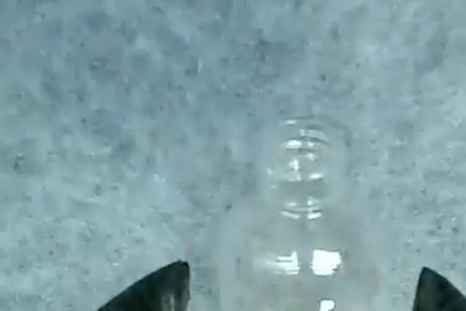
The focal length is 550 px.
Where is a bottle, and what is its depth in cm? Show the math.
Location: (298, 275)
Edges: (221, 296), (375, 296)
Span in the image = 375 - 221 = 154 px
Physical span ≈ 4.5 cm
Depth = focal length · physical span / span in the image = 550 · 4.5 / 154 = 16.1 cm
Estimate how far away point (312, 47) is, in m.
0.13
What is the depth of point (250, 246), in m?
0.15
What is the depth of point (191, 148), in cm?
14.5
